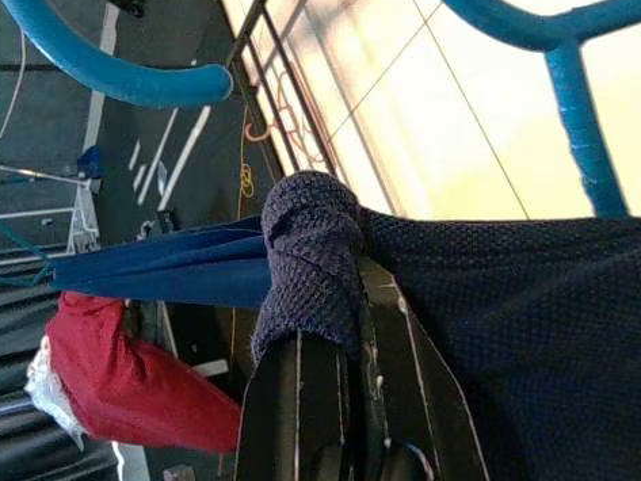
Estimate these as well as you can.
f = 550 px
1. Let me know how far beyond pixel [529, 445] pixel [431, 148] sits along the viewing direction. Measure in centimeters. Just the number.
96.8
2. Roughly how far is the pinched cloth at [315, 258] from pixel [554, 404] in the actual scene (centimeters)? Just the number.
5.1
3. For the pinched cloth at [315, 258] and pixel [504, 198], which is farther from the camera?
pixel [504, 198]
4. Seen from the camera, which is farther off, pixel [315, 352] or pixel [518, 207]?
pixel [518, 207]
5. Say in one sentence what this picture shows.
A dark gripper grips a fold of dark blue cloth near blue tubing, with a red cloth and a pale tiled floor in the background.
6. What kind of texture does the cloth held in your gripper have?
It has a bumpy, woven-looking texture.
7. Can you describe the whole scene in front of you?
My dark gripper is holding a bunched piece of dark, textured cloth, with more fabric stretching out to both sides. Around it are thick blue tubes, a pale tiled floor behind dark bars, and a dark area with a red cloth hanging at the lower left. Some orange hooks or hangers and a yellow cord can be seen further back.
